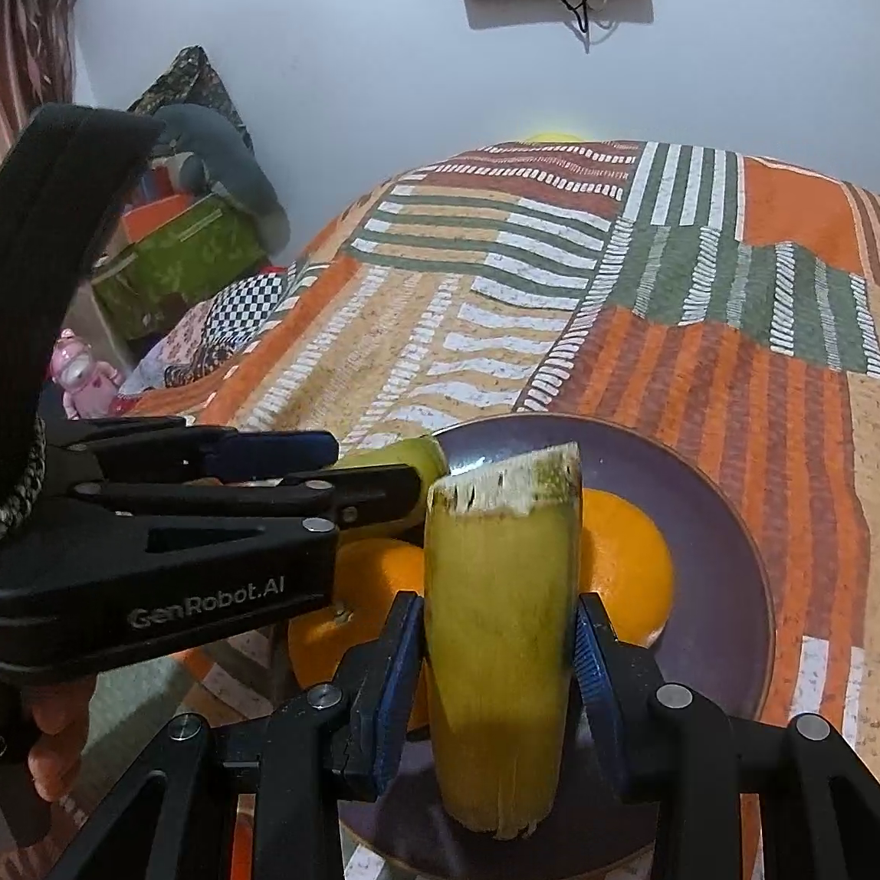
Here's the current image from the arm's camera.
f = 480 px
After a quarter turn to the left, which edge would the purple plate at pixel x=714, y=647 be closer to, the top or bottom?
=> top
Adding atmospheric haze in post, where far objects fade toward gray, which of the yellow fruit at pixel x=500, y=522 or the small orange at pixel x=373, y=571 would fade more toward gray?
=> the small orange
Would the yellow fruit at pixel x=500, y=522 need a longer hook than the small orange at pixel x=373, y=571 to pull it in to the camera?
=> no
